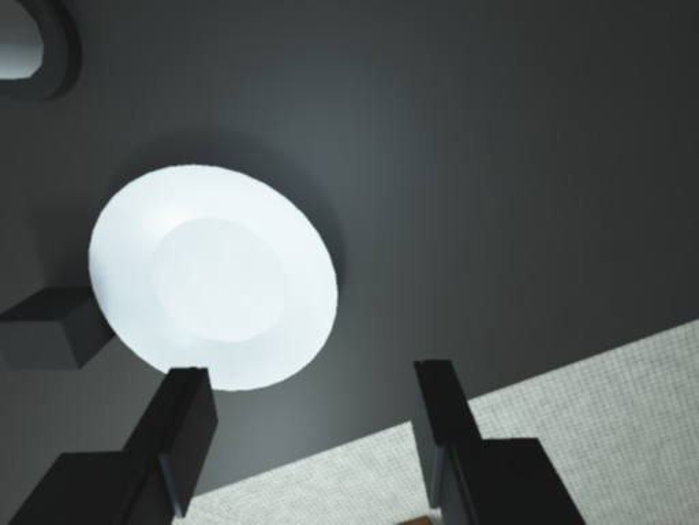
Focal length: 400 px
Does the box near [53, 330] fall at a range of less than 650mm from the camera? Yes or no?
yes

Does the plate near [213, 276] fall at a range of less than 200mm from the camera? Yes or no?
no

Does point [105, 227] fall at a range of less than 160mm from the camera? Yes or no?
no

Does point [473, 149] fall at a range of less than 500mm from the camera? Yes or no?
yes

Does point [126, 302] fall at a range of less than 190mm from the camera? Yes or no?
no

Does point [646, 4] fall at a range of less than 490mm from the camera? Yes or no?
yes

